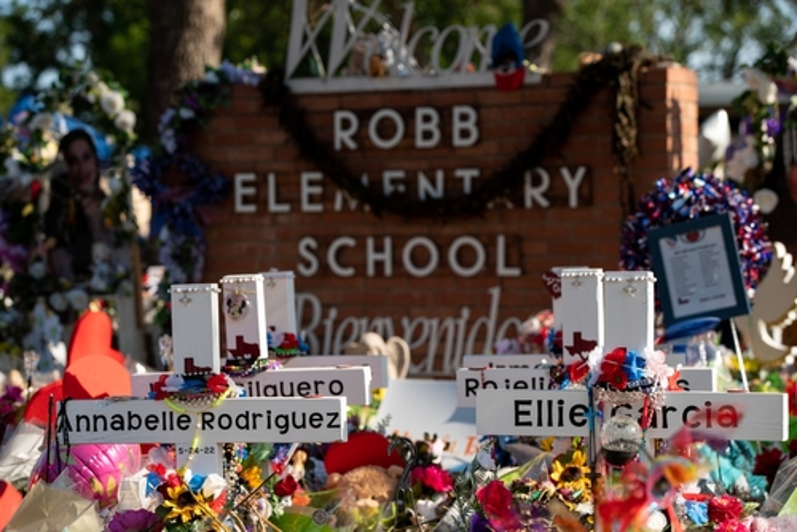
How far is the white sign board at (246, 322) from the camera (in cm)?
780.1
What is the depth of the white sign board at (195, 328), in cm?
719.9
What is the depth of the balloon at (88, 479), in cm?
757.0
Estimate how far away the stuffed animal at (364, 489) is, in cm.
845.3
